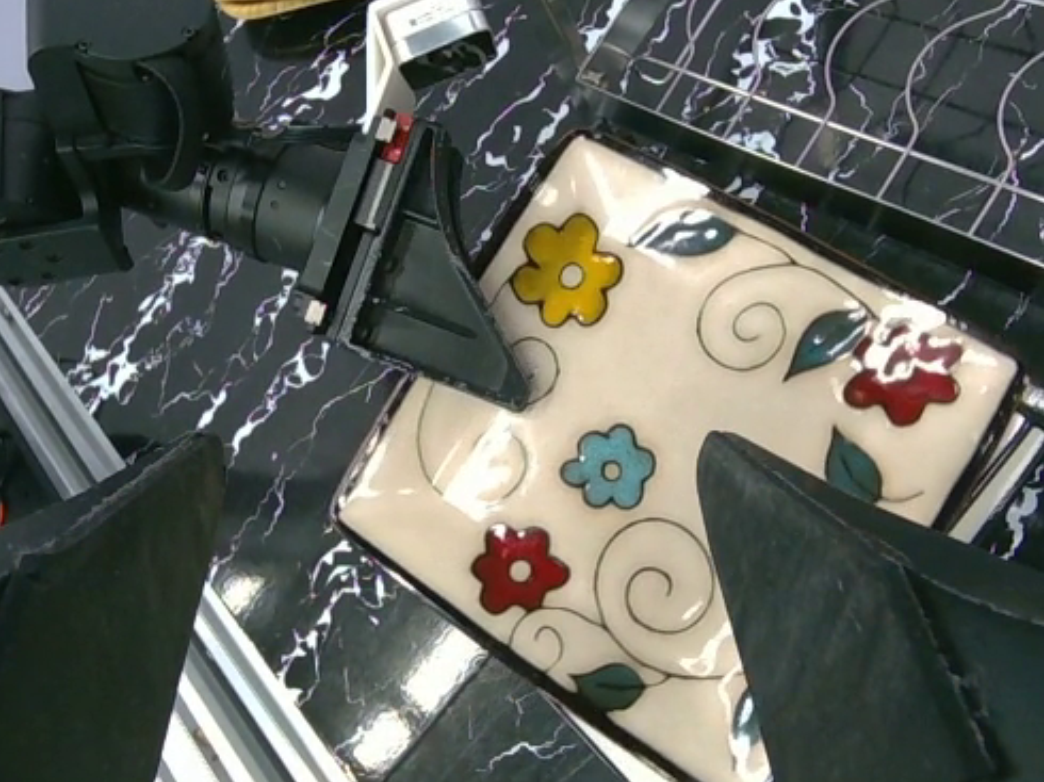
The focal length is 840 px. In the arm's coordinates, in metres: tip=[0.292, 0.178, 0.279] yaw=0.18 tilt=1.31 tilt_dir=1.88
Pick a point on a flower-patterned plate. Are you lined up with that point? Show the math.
Flower-patterned plate: pixel (665, 318)
Going straight down, the gripper lands at: (697, 591)
Offset right in the picture ≈ 0.002 m
Offset up in the picture ≈ 0.116 m
Picture right, in the arm's axes = (cos(yaw), sin(yaw)) = (cos(0.18), sin(0.18)) = (0.984, 0.179)
Picture up, in the arm's axes = (-sin(yaw), cos(yaw)) = (-0.179, 0.984)
Move = offset right * picture right + offset up * picture up = 0.002 * (0.984, 0.179) + 0.116 * (-0.179, 0.984) = (-0.019, 0.115) m
Target = tip + move = (0.292, 0.178) + (-0.019, 0.115) = (0.273, 0.293) m
Distance to move = sqrt((-0.019)^2 + 0.115^2) = 0.117 m
Lined up (within 0.02 m)? 0.117 >= 0.02, so no
